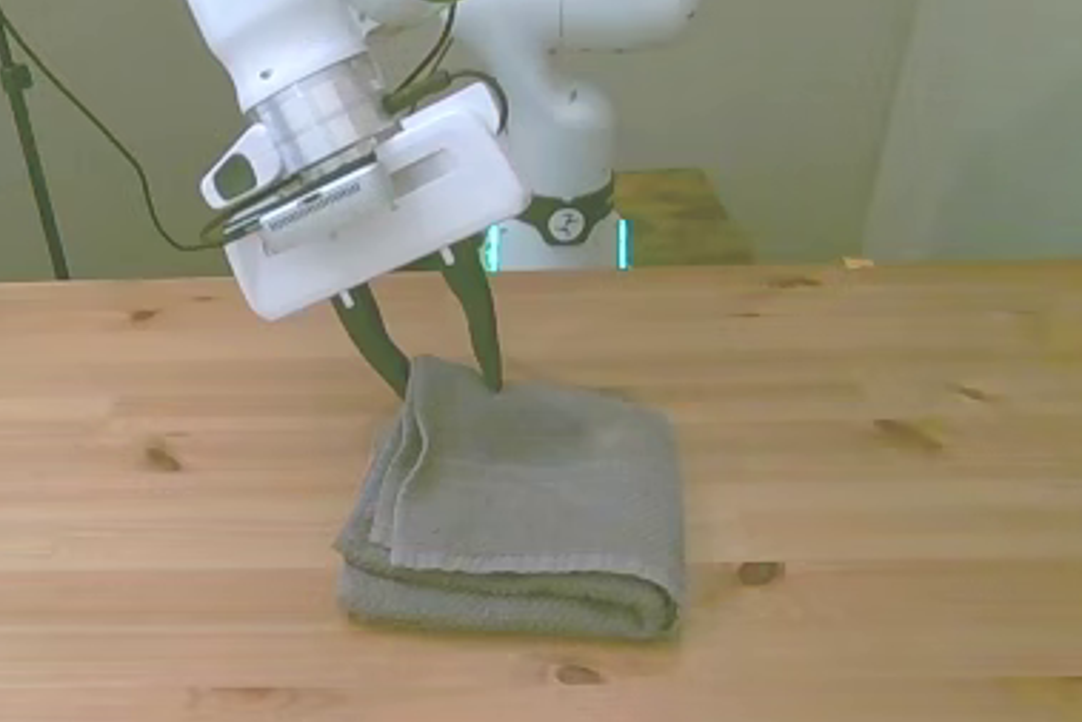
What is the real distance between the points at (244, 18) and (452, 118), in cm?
13.3
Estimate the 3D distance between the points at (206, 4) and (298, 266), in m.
0.168
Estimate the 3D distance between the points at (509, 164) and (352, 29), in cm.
12.8
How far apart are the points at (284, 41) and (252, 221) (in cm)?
11.8
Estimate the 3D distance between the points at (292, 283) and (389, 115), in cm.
12.6
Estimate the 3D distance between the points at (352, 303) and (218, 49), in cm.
17.6
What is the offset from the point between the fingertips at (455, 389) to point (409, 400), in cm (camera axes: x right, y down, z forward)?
-3.0, 0.8, 0.5
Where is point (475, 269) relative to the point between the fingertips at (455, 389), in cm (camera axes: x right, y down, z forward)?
1.1, -7.6, -3.3
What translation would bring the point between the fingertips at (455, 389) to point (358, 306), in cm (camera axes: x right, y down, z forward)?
-6.3, -5.4, -1.2
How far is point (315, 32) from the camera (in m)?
0.656
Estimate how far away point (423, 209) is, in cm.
68.1
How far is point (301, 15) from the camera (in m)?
0.651
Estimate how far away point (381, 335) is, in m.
0.737
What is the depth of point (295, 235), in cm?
71.6
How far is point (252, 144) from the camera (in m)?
0.679
